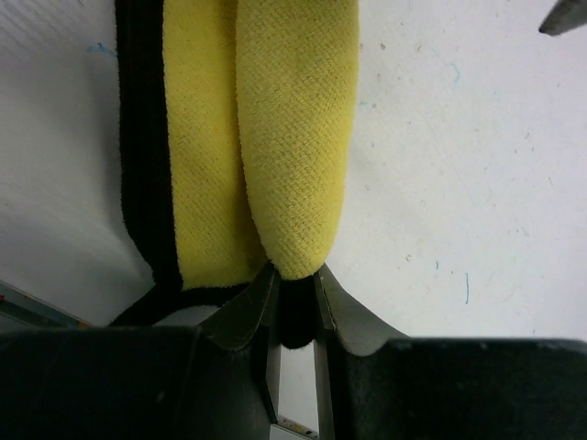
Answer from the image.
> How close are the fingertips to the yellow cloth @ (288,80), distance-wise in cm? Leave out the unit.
7.3
